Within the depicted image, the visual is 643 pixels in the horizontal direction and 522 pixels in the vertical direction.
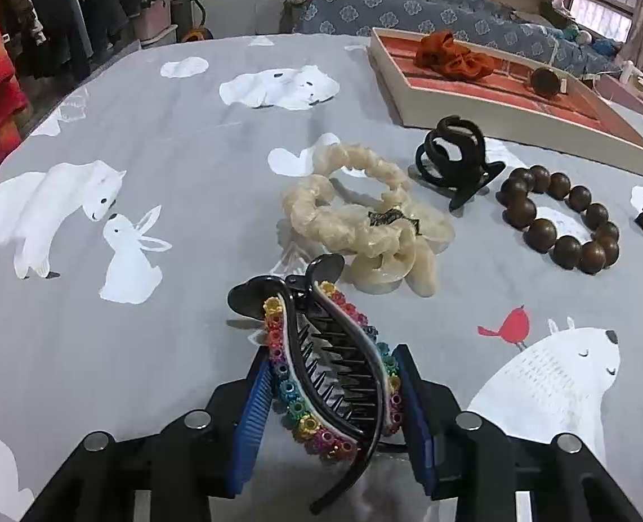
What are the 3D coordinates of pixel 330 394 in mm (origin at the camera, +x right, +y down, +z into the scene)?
(3, 42, 105)

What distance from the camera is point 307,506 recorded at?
0.096 m

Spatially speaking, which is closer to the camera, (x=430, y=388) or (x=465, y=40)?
(x=430, y=388)

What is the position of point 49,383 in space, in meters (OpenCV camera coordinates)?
(-0.123, 0.054, 0.114)

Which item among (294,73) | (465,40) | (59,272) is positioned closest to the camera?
(59,272)

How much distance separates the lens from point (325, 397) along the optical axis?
0.102 meters

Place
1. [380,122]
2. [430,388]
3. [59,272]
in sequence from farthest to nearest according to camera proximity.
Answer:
[380,122] > [59,272] > [430,388]

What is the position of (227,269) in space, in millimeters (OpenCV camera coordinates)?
(-44, 4, 161)

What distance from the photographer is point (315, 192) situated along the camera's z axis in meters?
0.166

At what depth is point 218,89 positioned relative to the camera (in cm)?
29.7

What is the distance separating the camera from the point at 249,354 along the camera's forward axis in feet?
0.437

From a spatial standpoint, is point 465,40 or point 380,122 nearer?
point 380,122

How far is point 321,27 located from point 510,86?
122.0 centimetres

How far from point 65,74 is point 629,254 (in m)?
1.985

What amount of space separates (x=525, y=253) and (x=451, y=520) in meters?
0.147

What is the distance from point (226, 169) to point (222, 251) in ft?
0.229

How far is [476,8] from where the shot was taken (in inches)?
94.03

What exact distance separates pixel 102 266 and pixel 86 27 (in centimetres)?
185.7

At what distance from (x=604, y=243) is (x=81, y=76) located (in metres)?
1.870

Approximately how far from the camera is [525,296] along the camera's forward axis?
0.514ft

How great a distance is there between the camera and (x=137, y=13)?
4.995 ft

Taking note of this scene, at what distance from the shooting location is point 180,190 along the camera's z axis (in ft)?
0.648

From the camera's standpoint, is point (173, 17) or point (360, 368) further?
point (173, 17)
